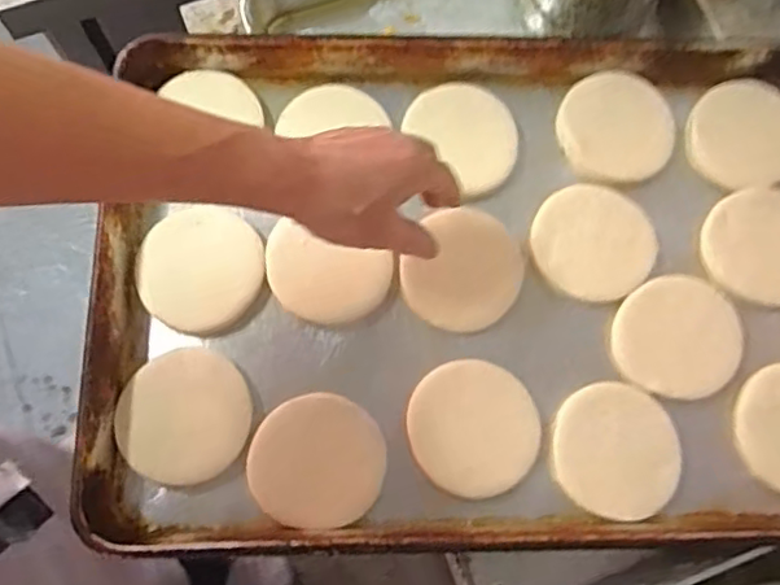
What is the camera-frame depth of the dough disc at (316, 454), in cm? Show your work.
Edges: (245, 464), (386, 464)
Real size across the line of sight ≈ 10.4 cm
Size in pixels = 386 - 245 = 141 px
Focal length ≈ 720 px
Distance = focal length × real size / size in pixels = 720 × 10.4 / 141 = 53.1 cm
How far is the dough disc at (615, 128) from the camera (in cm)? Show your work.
Edges: (555, 128), (676, 128)
Real size across the line of sight ≈ 10.4 cm
Size in pixels = 676 - 555 = 121 px
Distance = focal length × real size / size in pixels = 720 × 10.4 / 121 = 61.9 cm
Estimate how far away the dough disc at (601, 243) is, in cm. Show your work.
Edges: (528, 243), (658, 243)
Real size across the line of sight ≈ 10.5 cm
Size in pixels = 658 - 528 = 130 px
Distance = focal length × real size / size in pixels = 720 × 10.5 / 130 = 58.2 cm
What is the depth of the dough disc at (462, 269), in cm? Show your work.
Edges: (463, 206), (463, 334)
Real size across the line of sight ≈ 10.4 cm
Size in pixels = 334 - 206 = 128 px
Distance = focal length × real size / size in pixels = 720 × 10.4 / 128 = 58.5 cm
